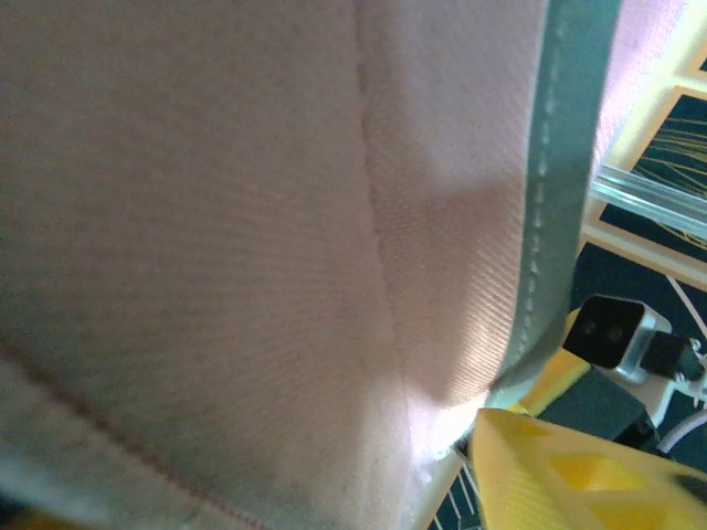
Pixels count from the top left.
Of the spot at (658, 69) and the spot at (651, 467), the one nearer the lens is the spot at (651, 467).
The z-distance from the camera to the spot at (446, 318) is 0.090 m.
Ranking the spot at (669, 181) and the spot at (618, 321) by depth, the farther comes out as the spot at (669, 181).
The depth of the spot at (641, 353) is 0.236 m.
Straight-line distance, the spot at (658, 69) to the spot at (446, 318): 0.583 m.
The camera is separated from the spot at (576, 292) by 0.732 m.
